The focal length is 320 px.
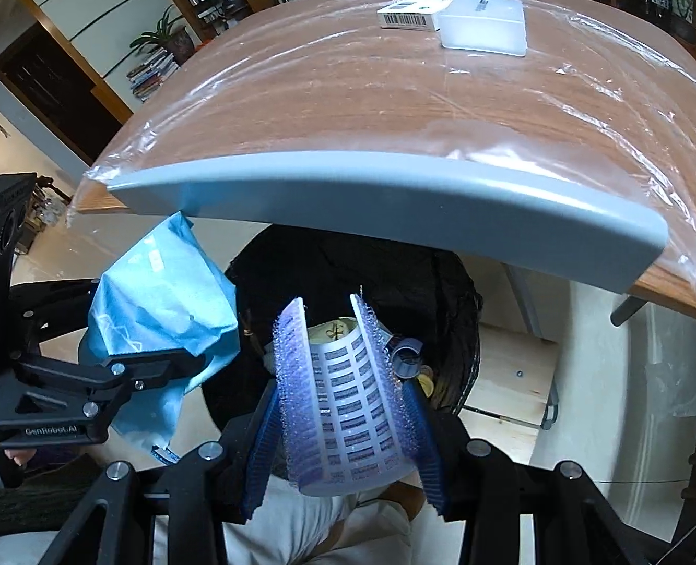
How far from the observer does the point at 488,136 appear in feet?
0.375

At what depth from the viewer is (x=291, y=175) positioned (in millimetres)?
112

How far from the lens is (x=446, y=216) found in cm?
10.1

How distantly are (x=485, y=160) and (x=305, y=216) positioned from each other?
0.077 metres

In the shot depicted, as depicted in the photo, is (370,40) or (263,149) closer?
(263,149)

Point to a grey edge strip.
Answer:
[387,185]

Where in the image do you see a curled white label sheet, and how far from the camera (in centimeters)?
(351, 405), 9.2 centimeters

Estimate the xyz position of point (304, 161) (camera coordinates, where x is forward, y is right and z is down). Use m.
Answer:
(0.109, -0.015, -0.044)

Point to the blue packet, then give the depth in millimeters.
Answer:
(162,301), 133 millimeters

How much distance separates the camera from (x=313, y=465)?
0.080 meters

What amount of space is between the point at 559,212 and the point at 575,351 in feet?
2.940

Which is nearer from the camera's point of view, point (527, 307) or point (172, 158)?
point (172, 158)

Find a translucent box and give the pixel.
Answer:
(483, 26)

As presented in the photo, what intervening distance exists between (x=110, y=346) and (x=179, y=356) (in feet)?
0.132

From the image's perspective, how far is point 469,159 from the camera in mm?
111

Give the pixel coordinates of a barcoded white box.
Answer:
(410, 14)

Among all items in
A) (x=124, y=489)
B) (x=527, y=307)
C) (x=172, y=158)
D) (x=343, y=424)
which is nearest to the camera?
(x=124, y=489)

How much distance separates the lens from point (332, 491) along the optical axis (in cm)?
8.0

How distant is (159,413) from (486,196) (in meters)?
0.179

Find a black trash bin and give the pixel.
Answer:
(403, 285)

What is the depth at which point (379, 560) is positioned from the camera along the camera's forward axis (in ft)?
1.015

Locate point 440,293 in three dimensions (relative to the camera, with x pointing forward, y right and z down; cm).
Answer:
(21.8, 6.4, 0.7)

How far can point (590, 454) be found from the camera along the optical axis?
58.5 centimetres
